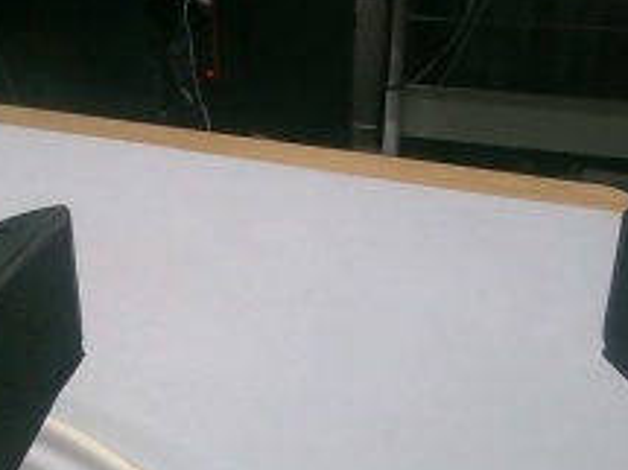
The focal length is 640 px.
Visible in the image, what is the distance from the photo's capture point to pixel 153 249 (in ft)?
1.228

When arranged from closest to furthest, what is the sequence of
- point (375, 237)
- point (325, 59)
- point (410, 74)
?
point (375, 237) → point (325, 59) → point (410, 74)

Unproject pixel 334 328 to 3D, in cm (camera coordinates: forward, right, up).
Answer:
(31.2, 0.9, -4.5)

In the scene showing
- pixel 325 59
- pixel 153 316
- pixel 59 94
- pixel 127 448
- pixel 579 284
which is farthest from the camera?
pixel 325 59

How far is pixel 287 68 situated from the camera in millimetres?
2143

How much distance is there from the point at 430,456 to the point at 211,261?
17.2 cm

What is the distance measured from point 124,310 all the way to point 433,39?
2062 mm

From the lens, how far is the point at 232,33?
215.4 cm

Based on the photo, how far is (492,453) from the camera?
246 millimetres

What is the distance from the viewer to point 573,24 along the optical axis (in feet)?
6.552

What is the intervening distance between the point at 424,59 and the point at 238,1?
2.237 ft

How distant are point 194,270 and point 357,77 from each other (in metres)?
1.882

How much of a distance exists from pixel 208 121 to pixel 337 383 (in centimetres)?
208.7

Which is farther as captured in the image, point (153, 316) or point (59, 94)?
point (59, 94)

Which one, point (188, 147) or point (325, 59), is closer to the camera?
point (188, 147)

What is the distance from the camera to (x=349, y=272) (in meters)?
0.358

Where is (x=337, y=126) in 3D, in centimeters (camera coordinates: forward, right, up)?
(217.4, 7.7, 37.3)

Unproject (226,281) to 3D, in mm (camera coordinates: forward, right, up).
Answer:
(346, -48, -25)

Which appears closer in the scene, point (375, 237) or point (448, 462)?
point (448, 462)

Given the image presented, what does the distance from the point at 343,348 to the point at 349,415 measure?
0.043 metres

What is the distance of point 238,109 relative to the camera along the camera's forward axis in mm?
2278

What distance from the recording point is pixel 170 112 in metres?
2.094

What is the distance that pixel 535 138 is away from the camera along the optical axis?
1871mm
